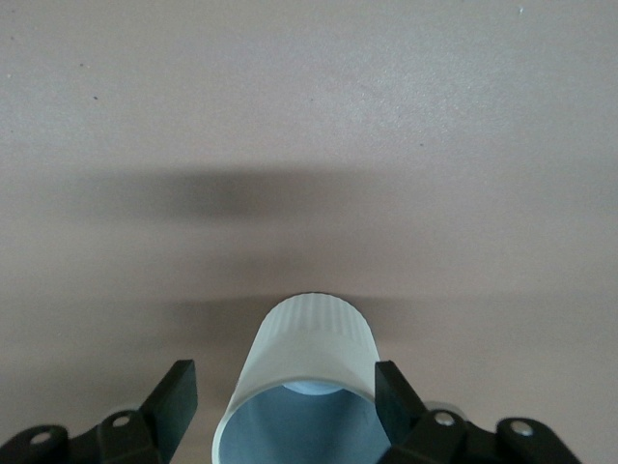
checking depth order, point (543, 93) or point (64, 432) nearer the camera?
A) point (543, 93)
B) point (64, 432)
B)
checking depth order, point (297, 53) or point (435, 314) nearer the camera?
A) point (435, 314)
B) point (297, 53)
B)
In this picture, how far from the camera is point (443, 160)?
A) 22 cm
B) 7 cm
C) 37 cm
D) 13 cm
A)
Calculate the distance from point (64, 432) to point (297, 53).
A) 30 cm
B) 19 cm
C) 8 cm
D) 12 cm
B)
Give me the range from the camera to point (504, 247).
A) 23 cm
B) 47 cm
A)
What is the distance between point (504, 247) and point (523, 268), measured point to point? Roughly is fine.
2 cm
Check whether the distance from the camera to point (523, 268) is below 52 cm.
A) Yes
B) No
A)
